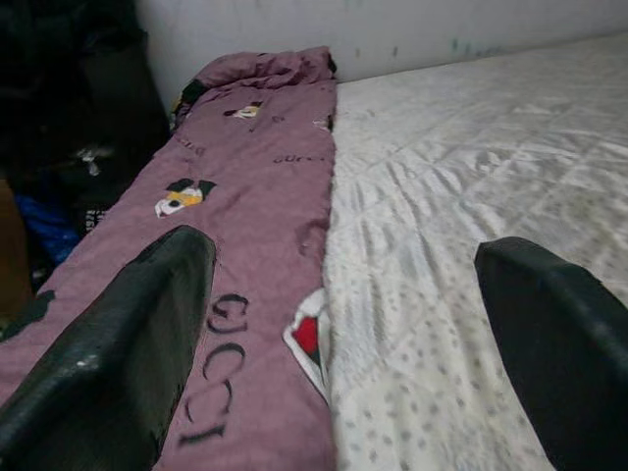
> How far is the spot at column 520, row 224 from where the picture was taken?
Roughly 51.1 cm from the viewpoint.
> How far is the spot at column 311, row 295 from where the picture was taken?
Roughly 42.7 cm from the viewpoint.
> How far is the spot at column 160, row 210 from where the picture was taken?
Roughly 70.8 cm from the viewpoint.
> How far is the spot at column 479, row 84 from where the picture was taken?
Roughly 104.8 cm from the viewpoint.
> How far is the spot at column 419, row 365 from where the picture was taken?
Roughly 36.3 cm from the viewpoint.
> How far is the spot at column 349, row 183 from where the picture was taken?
Roughly 69.4 cm from the viewpoint.
